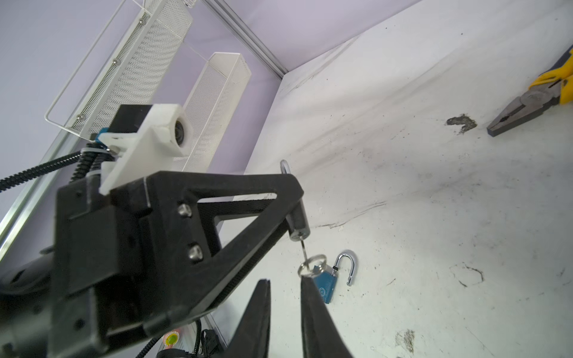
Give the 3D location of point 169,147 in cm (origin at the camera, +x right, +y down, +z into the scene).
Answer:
(-8.4, -1.8, 14.7)

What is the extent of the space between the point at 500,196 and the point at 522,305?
9.1 centimetres

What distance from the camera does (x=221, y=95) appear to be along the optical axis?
47.6cm

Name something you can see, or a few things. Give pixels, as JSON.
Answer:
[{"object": "pliers", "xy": [524, 106]}]

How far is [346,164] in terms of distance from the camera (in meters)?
0.360

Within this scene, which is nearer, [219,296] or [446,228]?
[219,296]

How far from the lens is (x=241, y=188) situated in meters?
0.112

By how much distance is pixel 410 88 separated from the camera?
32.7 centimetres

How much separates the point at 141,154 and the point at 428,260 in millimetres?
288

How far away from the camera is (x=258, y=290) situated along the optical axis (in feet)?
0.272

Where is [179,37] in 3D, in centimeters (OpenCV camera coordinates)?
(-23.4, -28.7, 45.4)

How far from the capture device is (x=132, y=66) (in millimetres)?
391

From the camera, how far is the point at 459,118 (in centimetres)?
25.7

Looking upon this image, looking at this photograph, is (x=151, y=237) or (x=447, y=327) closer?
(x=151, y=237)

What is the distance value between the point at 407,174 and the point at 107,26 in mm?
672

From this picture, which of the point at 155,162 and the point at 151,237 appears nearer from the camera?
the point at 151,237

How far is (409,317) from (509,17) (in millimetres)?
374

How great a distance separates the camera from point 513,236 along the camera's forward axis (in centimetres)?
18.5
